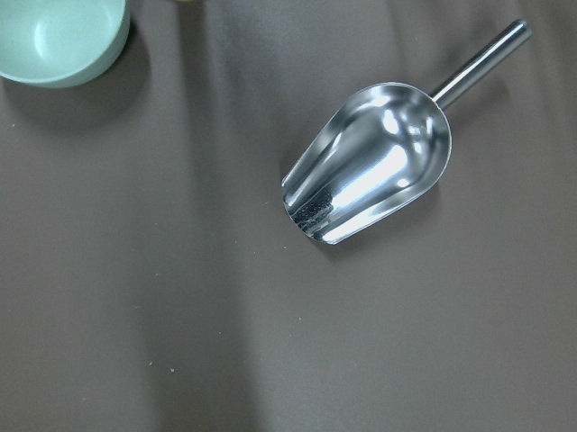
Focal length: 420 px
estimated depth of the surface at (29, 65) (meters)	0.368
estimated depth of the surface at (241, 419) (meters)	0.352
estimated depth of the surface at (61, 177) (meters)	0.369
